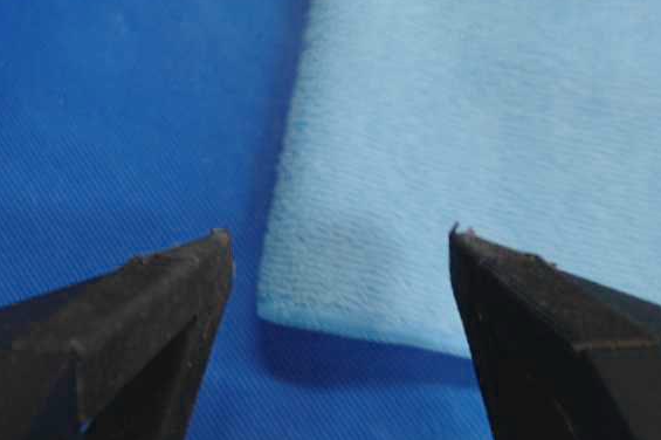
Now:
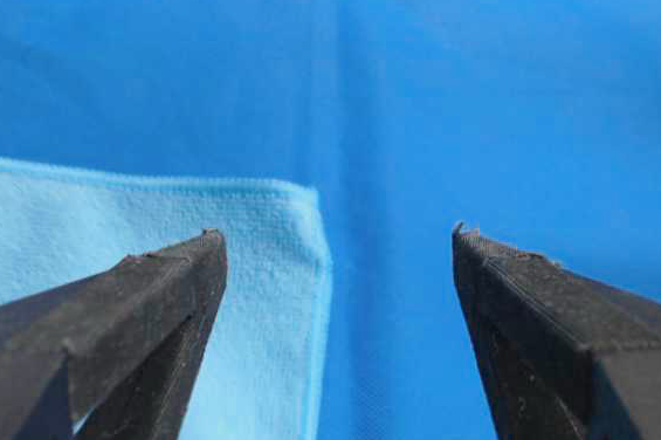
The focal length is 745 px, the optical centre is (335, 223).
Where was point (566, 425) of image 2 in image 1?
on the gripper
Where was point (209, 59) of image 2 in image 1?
out of view
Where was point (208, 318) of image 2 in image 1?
on the gripper
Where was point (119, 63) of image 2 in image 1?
out of view
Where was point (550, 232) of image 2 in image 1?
out of view
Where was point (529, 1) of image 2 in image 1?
out of view
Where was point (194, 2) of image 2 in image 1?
out of view
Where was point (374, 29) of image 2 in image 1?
out of view
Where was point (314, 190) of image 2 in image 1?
out of view
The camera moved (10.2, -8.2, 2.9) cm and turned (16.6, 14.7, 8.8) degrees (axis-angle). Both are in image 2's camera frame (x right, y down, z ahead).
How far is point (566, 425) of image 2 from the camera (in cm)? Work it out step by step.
Match in image 1: it moves with the camera, so can't triangulate
Estimated depth ≈ 12.5 cm
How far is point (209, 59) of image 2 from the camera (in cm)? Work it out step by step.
Match in image 1: out of view, so can't triangulate
Estimated depth ≈ 30.9 cm
